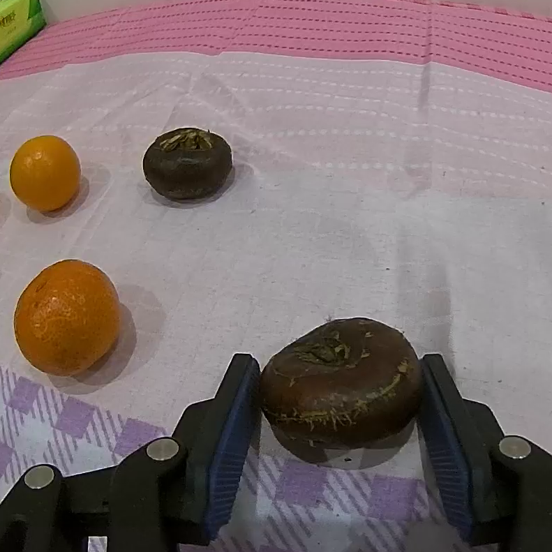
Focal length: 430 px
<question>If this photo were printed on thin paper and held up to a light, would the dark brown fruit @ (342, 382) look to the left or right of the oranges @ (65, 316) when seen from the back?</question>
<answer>left</answer>
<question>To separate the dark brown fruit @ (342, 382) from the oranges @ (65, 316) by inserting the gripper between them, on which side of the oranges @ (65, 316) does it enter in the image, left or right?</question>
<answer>right</answer>
